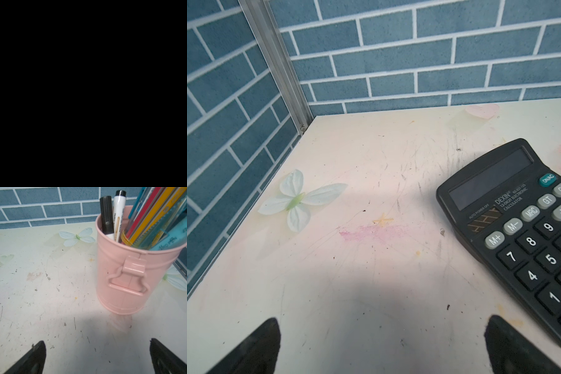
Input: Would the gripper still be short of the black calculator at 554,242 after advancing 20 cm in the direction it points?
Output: no
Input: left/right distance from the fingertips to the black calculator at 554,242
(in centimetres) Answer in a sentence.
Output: Centering the tool tip on the black calculator at 554,242 calls for a sideways translation of 13.6 cm to the right.
